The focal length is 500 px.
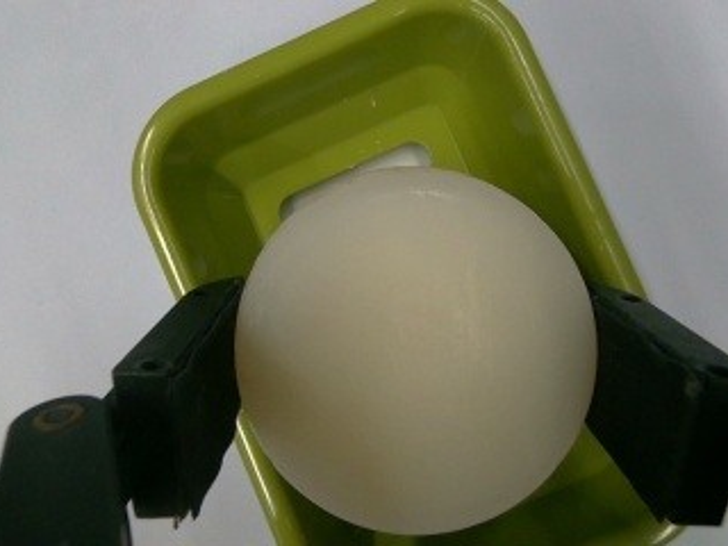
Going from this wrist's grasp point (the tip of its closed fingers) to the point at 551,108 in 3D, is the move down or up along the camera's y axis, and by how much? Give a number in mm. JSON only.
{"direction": "up", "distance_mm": 40}

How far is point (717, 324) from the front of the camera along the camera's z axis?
0.134 meters

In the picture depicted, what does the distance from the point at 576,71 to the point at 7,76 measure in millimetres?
168

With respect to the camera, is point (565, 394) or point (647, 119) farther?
point (647, 119)

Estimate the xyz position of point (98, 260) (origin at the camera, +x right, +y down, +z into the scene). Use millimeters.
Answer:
(-78, -4, 145)

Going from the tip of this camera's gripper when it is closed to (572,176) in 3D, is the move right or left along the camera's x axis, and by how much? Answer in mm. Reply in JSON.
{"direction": "right", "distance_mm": 35}

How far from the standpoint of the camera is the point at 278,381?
0.078 m

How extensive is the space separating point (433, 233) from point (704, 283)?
101 millimetres

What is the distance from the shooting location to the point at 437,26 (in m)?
0.109

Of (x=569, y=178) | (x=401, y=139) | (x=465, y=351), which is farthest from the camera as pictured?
(x=401, y=139)

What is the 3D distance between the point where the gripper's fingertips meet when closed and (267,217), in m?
0.044

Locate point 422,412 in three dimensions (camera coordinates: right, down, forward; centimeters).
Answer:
(0.9, 2.1, 7.5)

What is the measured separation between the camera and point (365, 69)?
116 millimetres

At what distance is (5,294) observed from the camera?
0.146 metres

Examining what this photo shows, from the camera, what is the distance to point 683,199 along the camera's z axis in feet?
0.441

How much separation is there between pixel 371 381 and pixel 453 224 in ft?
0.089

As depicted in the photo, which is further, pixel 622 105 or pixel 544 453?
pixel 622 105

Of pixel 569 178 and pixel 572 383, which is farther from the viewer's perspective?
pixel 569 178

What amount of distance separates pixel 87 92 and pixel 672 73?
168 mm

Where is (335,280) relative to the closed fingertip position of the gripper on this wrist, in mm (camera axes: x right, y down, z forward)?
(-12, -5, -36)

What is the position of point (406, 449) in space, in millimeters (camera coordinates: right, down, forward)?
(6, 27, 76)

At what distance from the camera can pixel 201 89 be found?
108 millimetres

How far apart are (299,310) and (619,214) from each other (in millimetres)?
102

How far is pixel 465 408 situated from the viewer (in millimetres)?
75

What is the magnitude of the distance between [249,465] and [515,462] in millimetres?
57

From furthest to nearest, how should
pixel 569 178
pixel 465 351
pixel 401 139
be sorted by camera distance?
pixel 401 139 > pixel 569 178 > pixel 465 351

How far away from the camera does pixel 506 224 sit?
77mm
